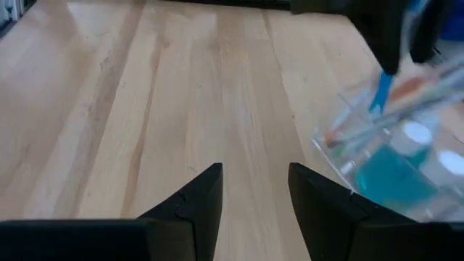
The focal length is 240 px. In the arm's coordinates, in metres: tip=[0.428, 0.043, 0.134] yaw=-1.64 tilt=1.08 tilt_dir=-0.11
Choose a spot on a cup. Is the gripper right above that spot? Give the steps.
Cup: pixel (392, 174)
Going straight down, the gripper lands at: (233, 249)
Gap right in the image ≈ 0.149 m
Gap up in the image ≈ 0.058 m
Image right, in the arm's axes = (cos(yaw), sin(yaw)) = (cos(-1.64), sin(-1.64)) = (-0.069, -0.998)
Image up, in the arm's axes = (-sin(yaw), cos(yaw)) = (0.998, -0.069)
Move = gap right × image right + gap up × image up = 0.149 × (-0.069, -0.998) + 0.058 × (0.998, -0.069) = (0.048, -0.153) m
Goal = tip + move = (0.428, 0.043) + (0.048, -0.153) = (0.476, -0.110) m
Distance to move = √(0.048² + (-0.153)²) = 0.160 m
Lined up (within 0.02 m)? 0.160 ≥ 0.02, so no
